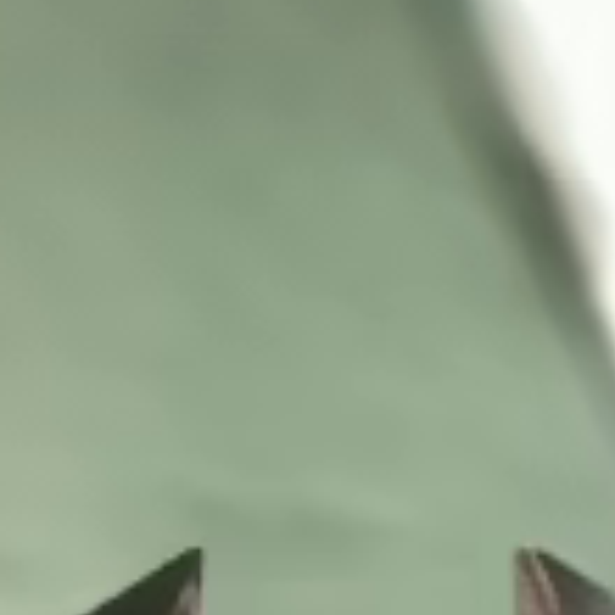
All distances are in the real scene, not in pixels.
distance from the spot at pixel (394,399) to the spot at pixel (327,478) is roughly 29 millimeters
A string stretched from the spot at pixel (556,204) to the spot at pixel (416,494) would measure 72 millimeters.
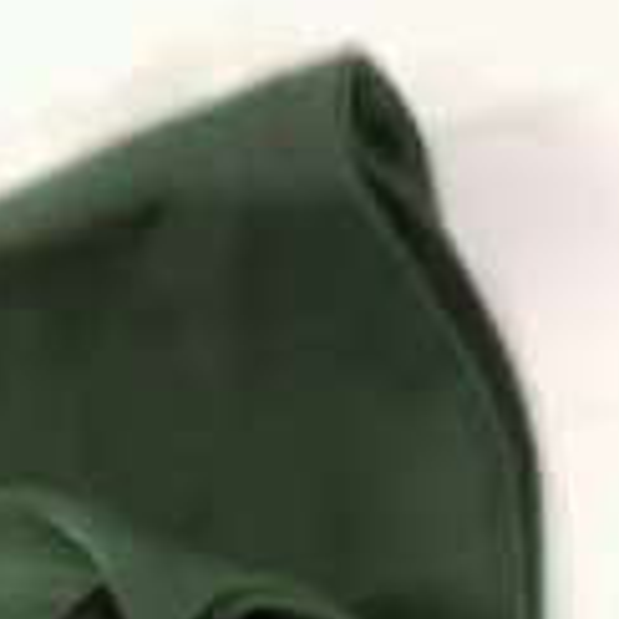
distance from the spot at pixel (586,606) to the spot at pixel (550,109) is roughly 85 millimeters
A string stretched from the spot at pixel (449,317) to the spot at pixel (459,611) would measure 52 millimeters.
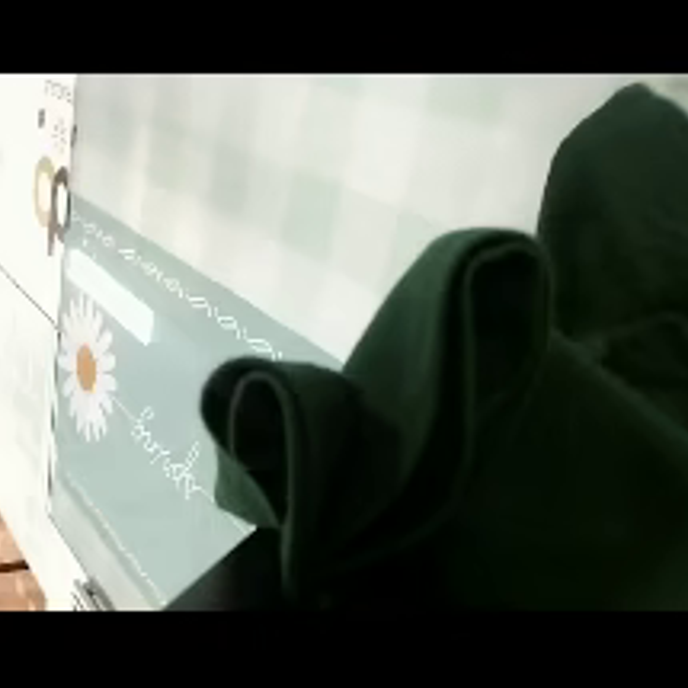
distance from the spot at pixel (212,100) to the spot at pixel (507,171) is roughly 218 millimeters
A string stretched from the spot at pixel (177,129) to the spot at pixel (260,168) would measure 99 millimeters.
